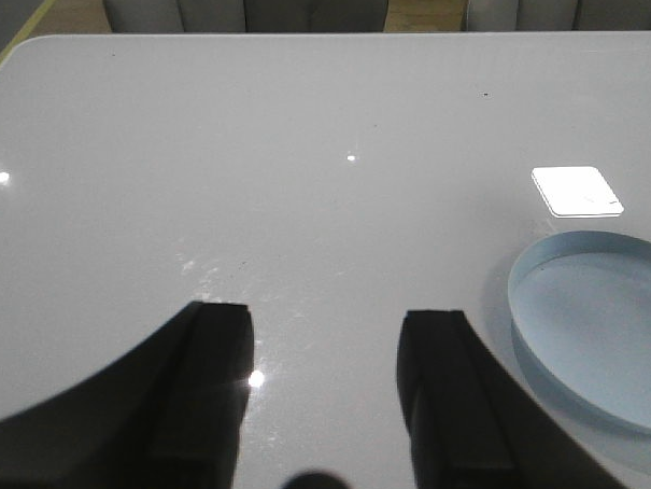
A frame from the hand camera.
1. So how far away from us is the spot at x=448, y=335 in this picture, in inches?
approximately 4.1 in
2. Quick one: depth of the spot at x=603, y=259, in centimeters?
approximately 46.4 cm
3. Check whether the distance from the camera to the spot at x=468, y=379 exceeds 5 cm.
yes
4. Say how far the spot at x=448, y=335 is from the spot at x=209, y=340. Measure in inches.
approximately 1.8 in
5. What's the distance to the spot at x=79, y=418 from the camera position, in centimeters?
approximately 7.3 cm
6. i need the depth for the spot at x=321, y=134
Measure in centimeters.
approximately 59.5 cm
